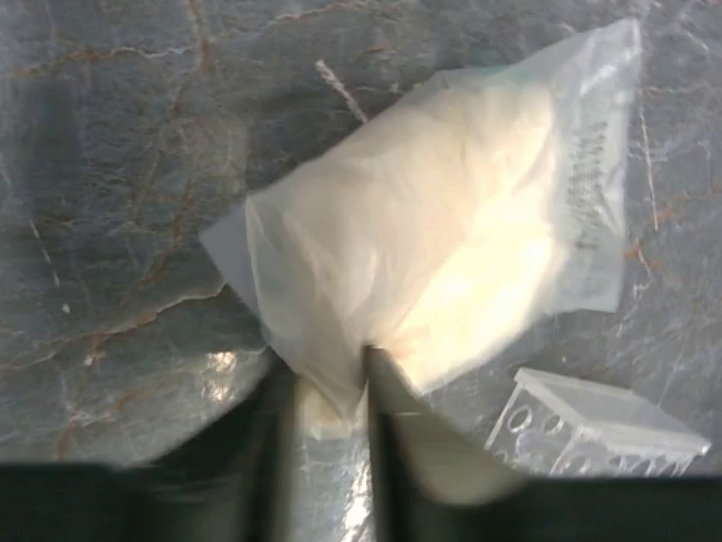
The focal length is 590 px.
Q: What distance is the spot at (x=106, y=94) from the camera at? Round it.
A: around 0.12 m
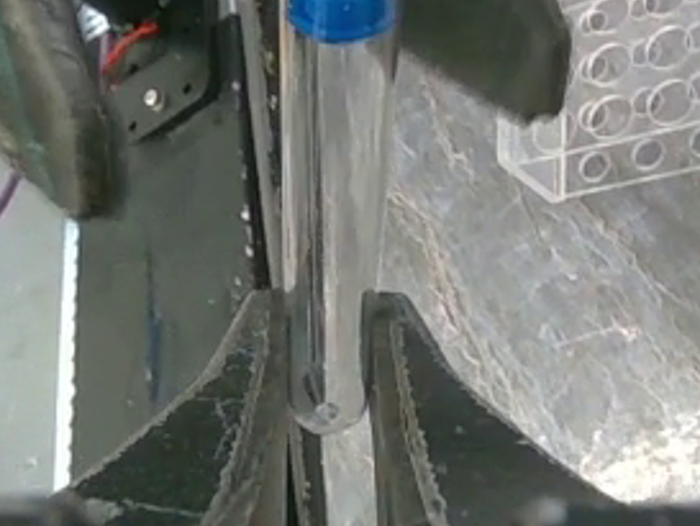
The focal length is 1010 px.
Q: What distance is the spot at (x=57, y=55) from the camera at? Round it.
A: around 0.10 m
